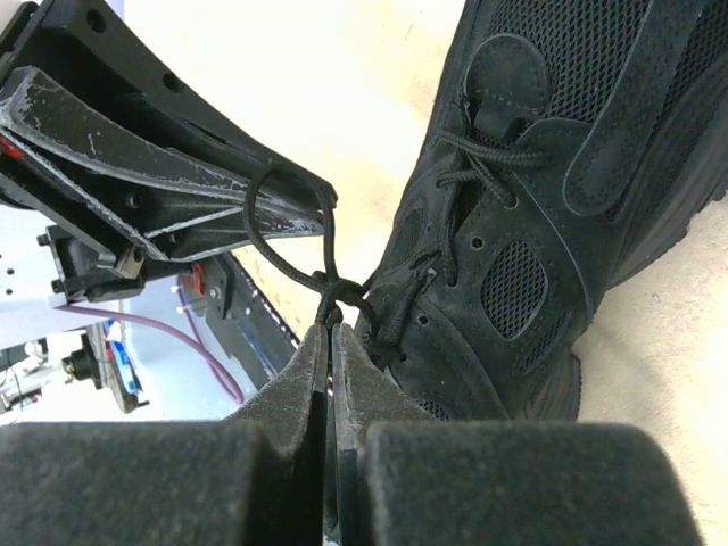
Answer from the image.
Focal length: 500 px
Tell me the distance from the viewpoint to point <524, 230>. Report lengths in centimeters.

Around 14.9 cm

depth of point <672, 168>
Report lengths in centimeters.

Around 14.3 cm

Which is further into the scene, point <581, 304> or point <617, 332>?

Point <617, 332>

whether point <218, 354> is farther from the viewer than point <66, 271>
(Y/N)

Y

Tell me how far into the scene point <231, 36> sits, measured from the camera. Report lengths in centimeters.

Around 39.6 cm

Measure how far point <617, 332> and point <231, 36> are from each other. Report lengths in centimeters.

Around 35.6 cm

